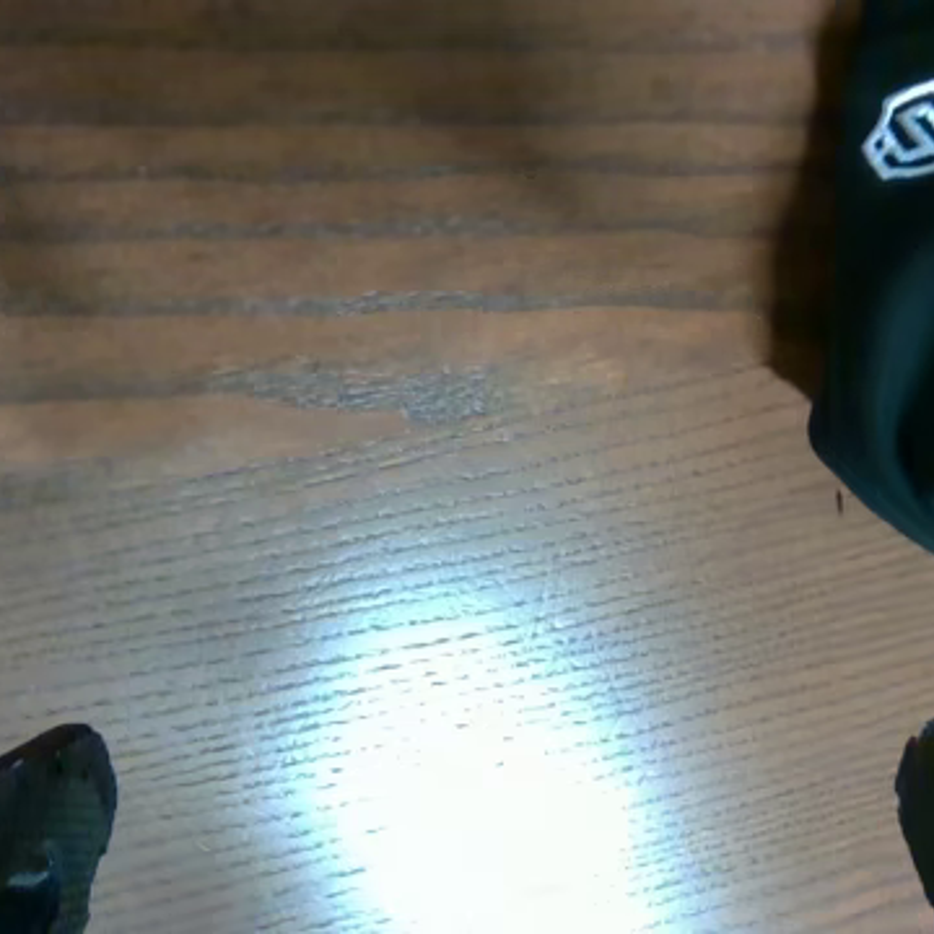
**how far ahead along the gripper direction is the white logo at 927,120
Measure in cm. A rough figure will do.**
10

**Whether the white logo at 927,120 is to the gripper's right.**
Yep

